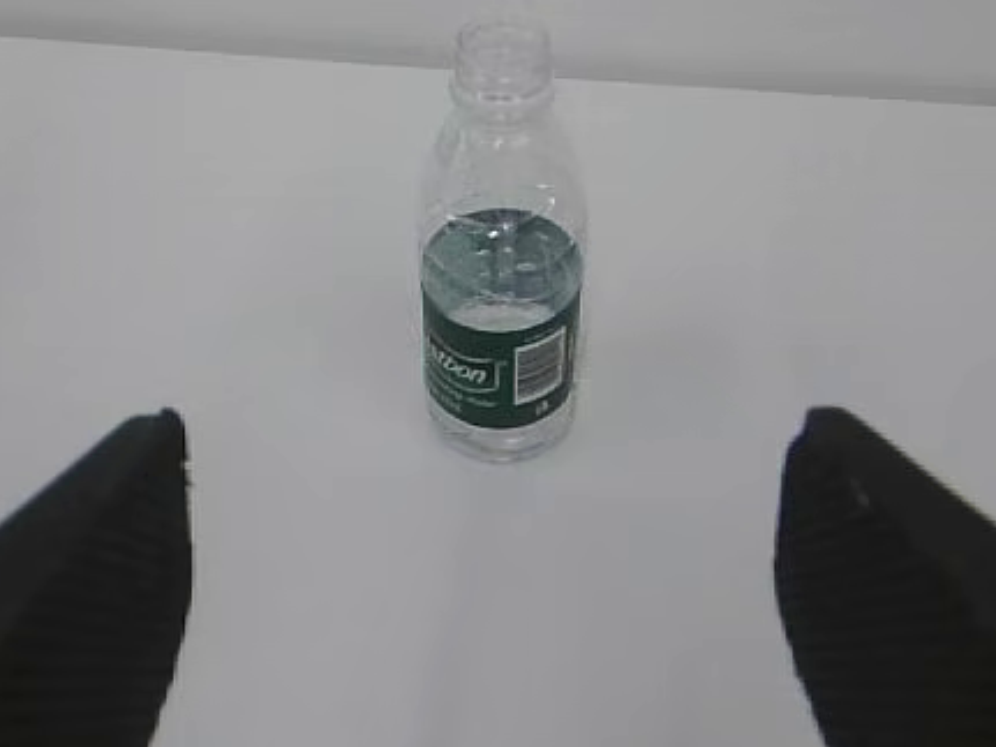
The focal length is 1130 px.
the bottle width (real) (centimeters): 5.6
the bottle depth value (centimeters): 36.8
